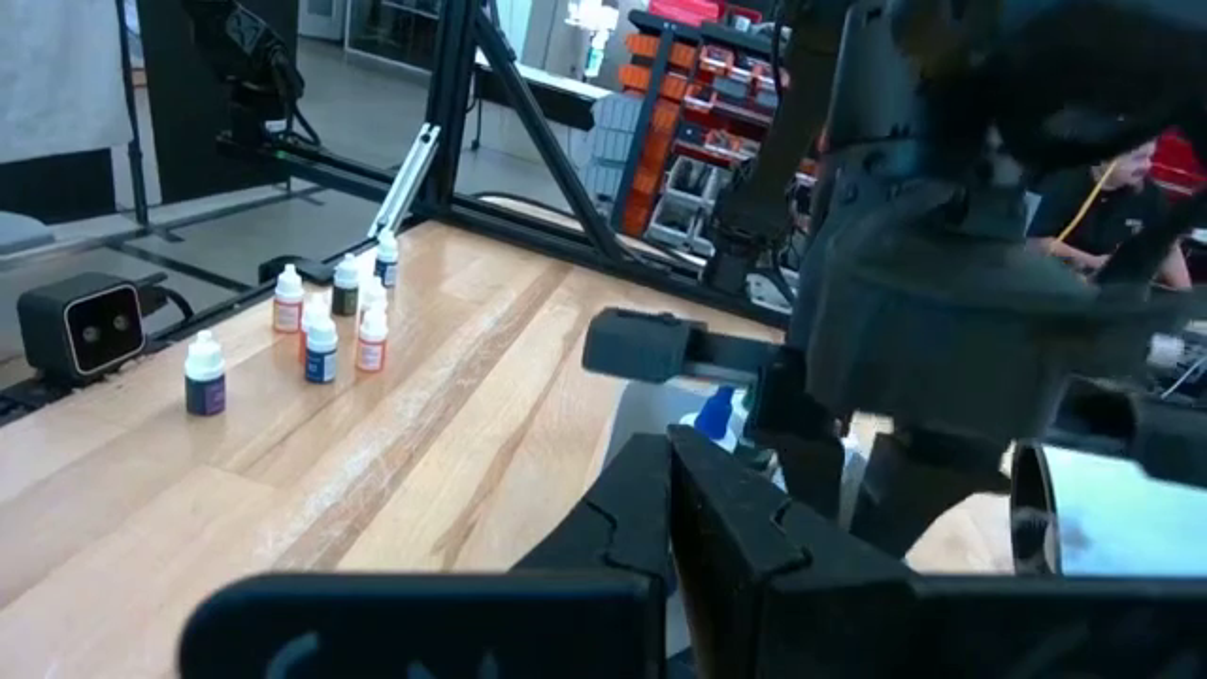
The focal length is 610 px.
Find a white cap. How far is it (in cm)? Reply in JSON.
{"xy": [202, 364], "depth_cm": 33.0}
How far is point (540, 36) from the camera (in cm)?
401.9
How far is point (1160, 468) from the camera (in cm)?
16.2
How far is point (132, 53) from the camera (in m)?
2.076
